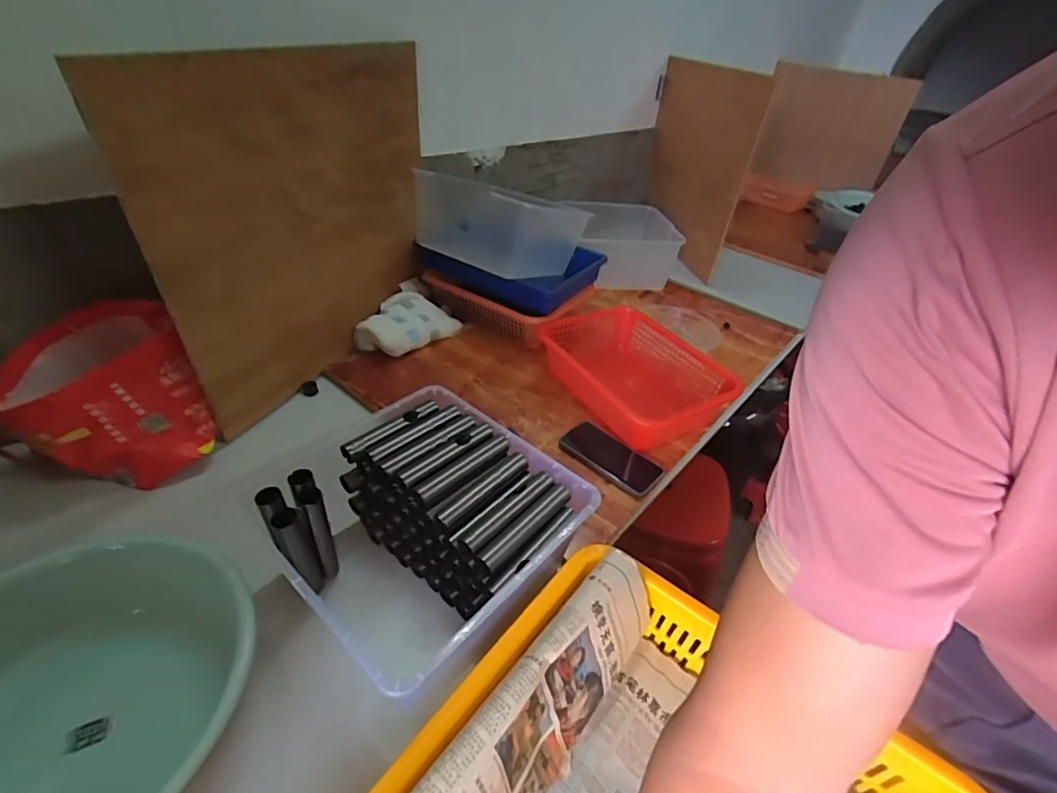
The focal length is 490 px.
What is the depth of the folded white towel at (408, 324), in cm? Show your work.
Endpoints: (355, 345), (444, 311)
Real span ≈ 19.6 cm
Span in pixels = √((444 - 355)² + (345 - 311)²) = 95 px
Distance = focal length · real span / span in pixels = 490 · 19.6 / 95 = 101.1 cm
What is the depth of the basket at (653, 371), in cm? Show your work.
Endpoints: (581, 314), (698, 430)
Real span ≈ 31.3 cm
Span in pixels = √((698 - 581)² + (430 - 314)²) = 165 px
Distance = focal length · real span / span in pixels = 490 · 31.3 / 165 = 93.0 cm
